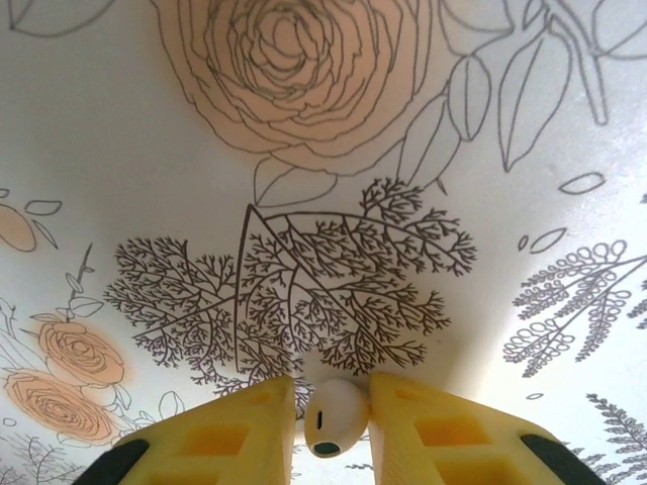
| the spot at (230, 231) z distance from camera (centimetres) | 7.5 |
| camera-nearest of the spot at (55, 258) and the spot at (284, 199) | spot at (284, 199) |
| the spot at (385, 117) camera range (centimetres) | 5.7 |
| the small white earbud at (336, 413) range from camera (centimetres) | 8.4 |
